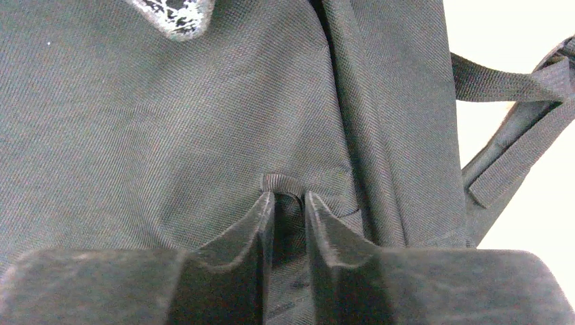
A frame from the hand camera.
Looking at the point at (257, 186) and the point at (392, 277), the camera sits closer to the point at (392, 277).
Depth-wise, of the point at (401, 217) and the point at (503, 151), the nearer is the point at (401, 217).
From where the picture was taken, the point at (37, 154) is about 138 millimetres away.
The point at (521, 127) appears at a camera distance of 208 millimetres.
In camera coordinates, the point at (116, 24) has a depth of 123 millimetres.
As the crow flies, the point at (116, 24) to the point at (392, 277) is 144 millimetres.
